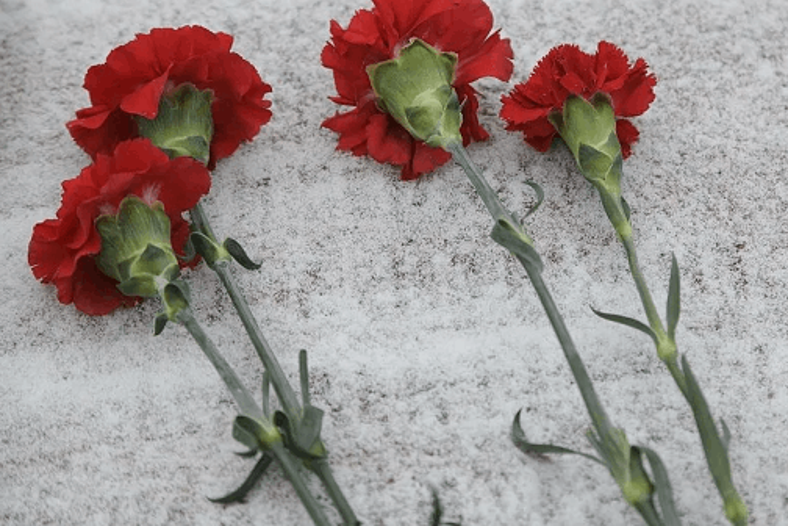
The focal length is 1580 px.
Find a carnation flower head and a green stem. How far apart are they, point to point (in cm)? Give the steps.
Carnation flower head: at (166, 77), depth ~ 51.5 cm
Green stem: at (541, 295), depth ~ 49.9 cm
Offset in the image plane ~ 14.1 cm
Depth offset = 51.5 - 49.9 = 1.6 cm
Distance = sqrt(offset in the image plane**2 + depth offset**2) = sqrt(14.1**2 + 1.6**2) = 14.2 cm
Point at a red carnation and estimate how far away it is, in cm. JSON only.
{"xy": [386, 44], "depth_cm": 52.9}
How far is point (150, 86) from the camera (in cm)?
51.4
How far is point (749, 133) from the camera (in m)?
0.583
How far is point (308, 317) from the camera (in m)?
0.540
